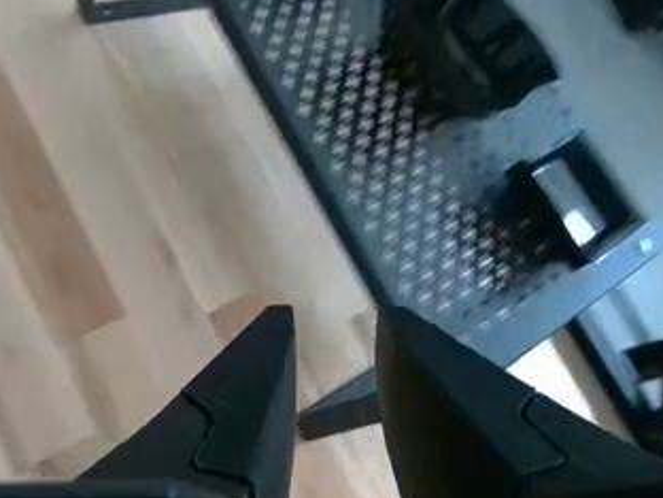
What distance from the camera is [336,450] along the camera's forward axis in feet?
1.39

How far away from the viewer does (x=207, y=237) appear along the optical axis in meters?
0.43

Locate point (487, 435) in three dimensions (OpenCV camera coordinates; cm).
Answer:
(1.4, 1.7, 6.7)

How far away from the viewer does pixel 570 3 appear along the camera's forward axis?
8.352 feet

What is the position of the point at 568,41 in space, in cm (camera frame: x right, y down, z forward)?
(82.2, -72.6, 243.6)

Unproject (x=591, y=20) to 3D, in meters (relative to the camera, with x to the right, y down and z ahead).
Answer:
(0.955, -0.846, 2.575)

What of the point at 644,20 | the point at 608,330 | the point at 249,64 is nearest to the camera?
the point at 249,64

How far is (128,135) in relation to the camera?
42.8 centimetres

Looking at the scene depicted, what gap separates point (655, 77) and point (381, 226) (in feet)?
8.80

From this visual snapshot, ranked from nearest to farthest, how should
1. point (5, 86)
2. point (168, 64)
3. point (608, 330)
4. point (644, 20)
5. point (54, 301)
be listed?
point (54, 301) → point (5, 86) → point (168, 64) → point (608, 330) → point (644, 20)

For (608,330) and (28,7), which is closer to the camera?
(28,7)

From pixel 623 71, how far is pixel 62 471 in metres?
2.62

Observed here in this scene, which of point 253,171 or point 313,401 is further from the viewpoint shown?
point 253,171

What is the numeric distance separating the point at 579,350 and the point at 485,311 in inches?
10.51

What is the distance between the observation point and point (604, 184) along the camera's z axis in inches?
15.87

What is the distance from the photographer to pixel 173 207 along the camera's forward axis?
426 mm

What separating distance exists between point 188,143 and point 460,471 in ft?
1.32

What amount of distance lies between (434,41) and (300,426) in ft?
0.76

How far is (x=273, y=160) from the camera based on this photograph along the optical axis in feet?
1.58

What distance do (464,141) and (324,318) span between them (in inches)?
5.91

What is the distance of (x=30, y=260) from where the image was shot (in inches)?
14.45

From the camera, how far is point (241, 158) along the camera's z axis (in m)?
0.47

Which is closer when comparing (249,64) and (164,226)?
(249,64)
